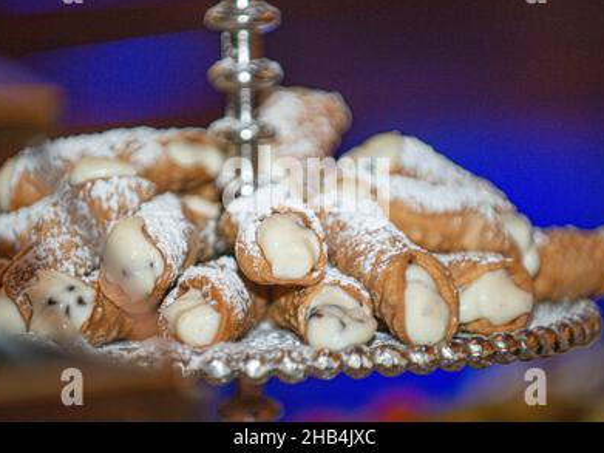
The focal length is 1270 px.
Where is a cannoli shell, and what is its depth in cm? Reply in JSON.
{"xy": [382, 262], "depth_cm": 57.7}
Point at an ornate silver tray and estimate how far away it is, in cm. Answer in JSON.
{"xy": [368, 356], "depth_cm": 55.2}
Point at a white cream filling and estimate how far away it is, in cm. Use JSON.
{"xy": [132, 258], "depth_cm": 57.5}
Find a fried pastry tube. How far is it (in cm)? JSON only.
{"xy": [108, 161], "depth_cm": 64.3}
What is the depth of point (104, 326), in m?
0.578
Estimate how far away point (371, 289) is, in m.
0.582
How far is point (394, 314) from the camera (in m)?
0.572
